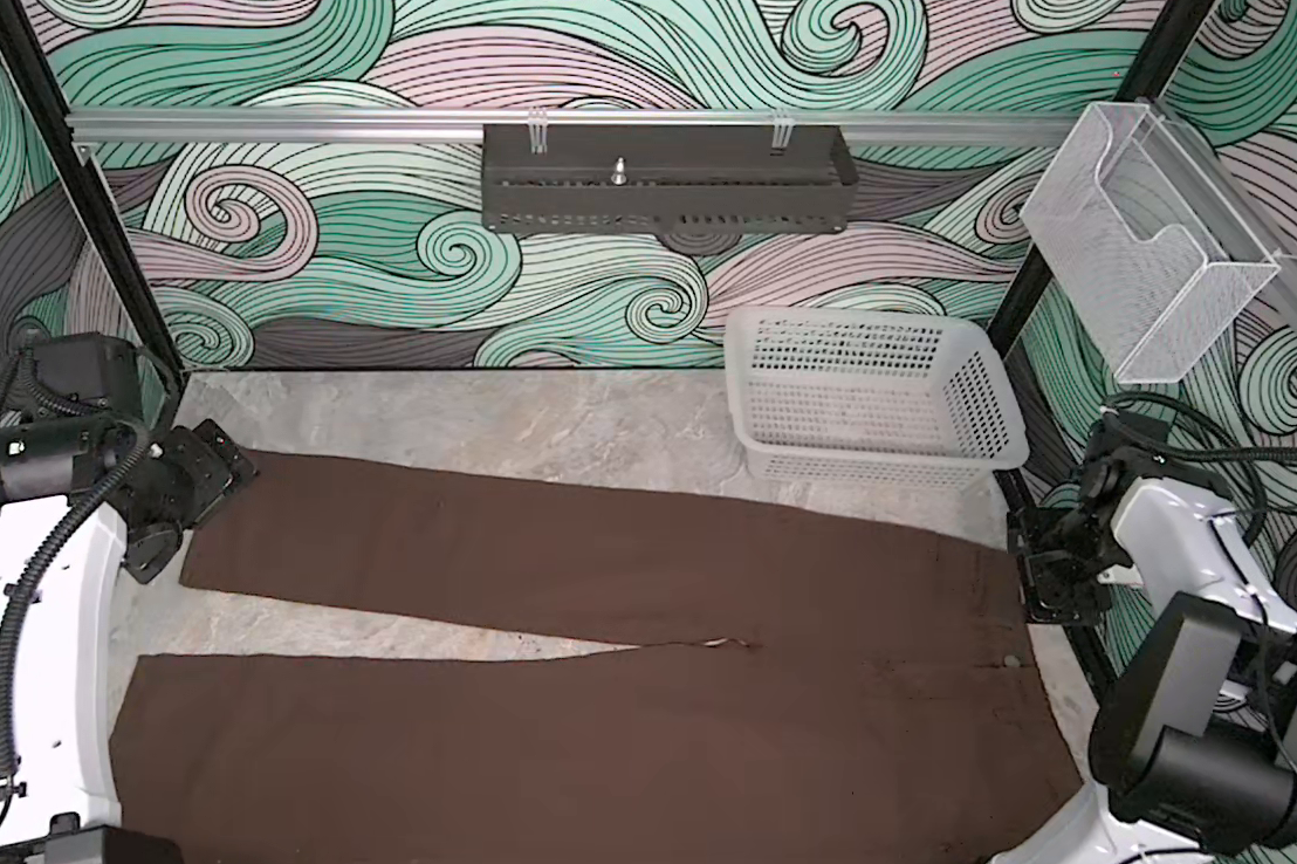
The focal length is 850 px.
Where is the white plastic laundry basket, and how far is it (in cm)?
(817, 399), 121.6 cm
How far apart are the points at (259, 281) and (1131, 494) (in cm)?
102.5
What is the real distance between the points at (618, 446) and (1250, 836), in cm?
78.0
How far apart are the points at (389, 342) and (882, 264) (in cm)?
70.3
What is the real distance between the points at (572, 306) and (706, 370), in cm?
22.3
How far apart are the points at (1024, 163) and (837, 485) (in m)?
0.455
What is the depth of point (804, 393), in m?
1.218
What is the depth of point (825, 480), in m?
1.102
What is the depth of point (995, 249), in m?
1.145
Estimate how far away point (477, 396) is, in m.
1.230
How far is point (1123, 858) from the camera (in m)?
0.535
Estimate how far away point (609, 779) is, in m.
0.866
